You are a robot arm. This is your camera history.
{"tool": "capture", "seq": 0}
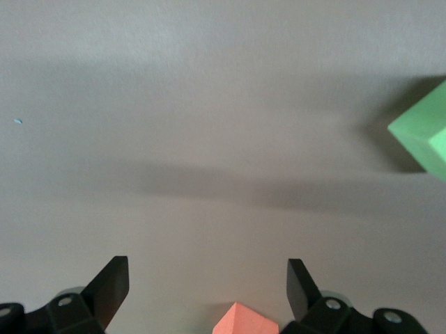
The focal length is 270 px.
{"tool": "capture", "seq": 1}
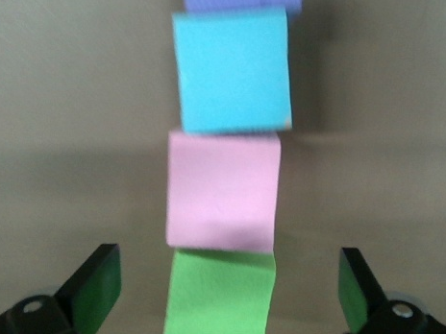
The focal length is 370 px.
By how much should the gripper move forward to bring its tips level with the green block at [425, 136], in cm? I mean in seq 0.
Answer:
approximately 2.7 cm
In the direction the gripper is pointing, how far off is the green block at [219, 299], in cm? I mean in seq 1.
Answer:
approximately 4.1 cm
